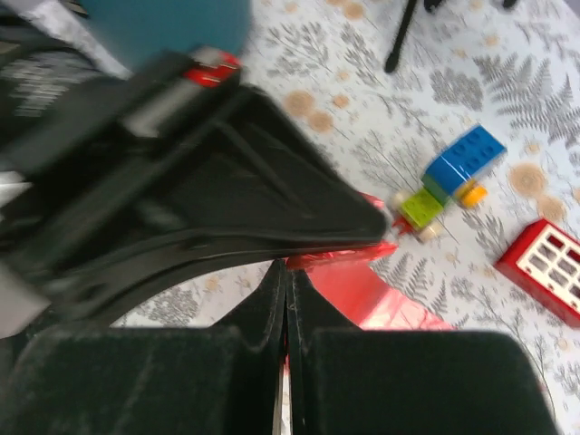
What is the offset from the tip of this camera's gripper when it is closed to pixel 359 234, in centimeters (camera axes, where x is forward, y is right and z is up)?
(-0.9, 2.9, 1.4)

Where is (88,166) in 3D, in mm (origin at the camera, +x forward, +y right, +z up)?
(109, -62, 17)

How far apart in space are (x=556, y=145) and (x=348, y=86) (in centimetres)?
25.6

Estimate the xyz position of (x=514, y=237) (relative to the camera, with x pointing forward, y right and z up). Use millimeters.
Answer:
(390, 247, -18)

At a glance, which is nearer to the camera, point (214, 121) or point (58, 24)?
point (214, 121)

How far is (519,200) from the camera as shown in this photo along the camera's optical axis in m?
0.399

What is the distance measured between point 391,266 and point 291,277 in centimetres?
30.0

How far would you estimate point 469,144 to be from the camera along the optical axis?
0.958 feet

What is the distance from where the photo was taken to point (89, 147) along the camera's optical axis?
10.3cm

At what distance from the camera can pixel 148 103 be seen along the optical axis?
0.366ft

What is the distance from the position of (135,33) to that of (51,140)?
347 millimetres

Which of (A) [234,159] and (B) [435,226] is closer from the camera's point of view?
(A) [234,159]

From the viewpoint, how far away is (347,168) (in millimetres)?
434

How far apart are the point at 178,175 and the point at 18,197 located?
46 millimetres

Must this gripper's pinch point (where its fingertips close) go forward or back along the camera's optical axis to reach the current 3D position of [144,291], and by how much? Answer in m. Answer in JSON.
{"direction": "back", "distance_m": 0.024}

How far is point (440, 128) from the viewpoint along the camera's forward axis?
17.03 inches

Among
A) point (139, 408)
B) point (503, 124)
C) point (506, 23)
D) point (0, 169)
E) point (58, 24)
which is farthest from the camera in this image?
point (58, 24)

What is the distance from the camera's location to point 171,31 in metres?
0.380

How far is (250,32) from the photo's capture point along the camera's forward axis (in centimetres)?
50.4

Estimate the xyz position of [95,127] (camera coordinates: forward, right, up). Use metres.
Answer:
(0.101, -0.055, 0.027)

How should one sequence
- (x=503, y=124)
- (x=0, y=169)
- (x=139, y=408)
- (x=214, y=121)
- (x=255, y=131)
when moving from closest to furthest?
(x=139, y=408)
(x=0, y=169)
(x=214, y=121)
(x=255, y=131)
(x=503, y=124)

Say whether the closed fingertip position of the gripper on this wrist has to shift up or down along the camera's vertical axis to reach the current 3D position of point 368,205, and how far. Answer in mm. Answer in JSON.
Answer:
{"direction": "up", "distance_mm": 26}

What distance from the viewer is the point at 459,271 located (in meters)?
0.388

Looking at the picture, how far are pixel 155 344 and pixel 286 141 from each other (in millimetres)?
120

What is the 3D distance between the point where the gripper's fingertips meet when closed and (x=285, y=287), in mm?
39

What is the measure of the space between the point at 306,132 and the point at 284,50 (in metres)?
0.132

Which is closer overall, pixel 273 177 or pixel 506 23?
pixel 273 177
